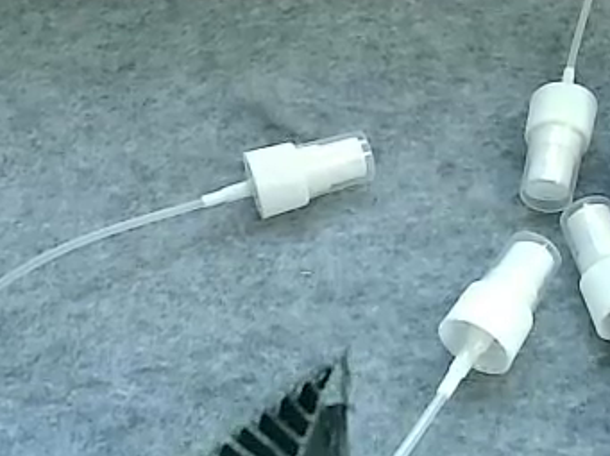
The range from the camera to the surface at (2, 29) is 0.357 m.
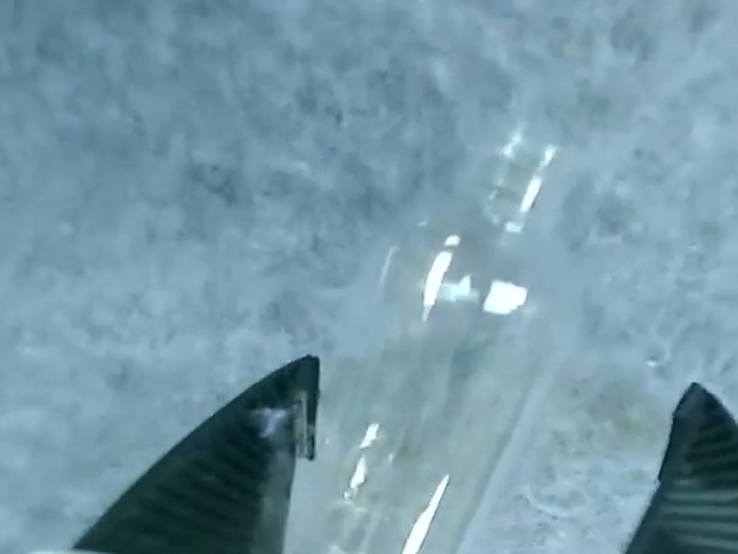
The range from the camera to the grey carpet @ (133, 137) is 0.125 m.
